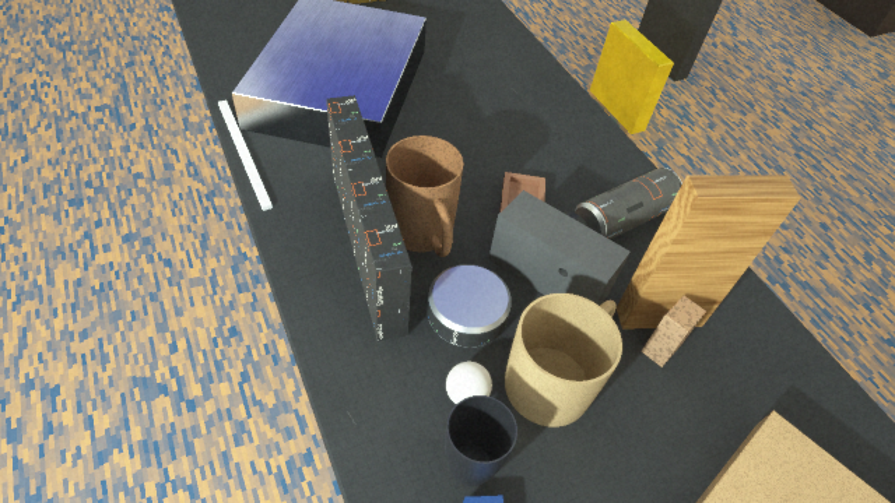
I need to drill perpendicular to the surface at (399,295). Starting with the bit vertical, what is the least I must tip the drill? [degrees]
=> 90
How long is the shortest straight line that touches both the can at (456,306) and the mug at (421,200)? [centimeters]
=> 1.3
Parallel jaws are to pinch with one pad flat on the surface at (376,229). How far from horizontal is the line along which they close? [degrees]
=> 90
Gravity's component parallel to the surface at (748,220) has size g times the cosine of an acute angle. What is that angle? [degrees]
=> 0
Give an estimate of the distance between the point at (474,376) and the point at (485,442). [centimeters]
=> 5.9
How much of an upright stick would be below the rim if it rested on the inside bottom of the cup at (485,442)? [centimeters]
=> 8.1
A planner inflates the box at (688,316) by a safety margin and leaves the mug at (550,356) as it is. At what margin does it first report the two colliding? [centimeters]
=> 4.4
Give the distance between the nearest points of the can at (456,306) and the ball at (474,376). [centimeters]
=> 2.8
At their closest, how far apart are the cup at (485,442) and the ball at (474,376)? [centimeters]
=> 2.2
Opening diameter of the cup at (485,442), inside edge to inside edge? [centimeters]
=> 5.3
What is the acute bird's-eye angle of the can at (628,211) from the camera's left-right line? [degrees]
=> 32
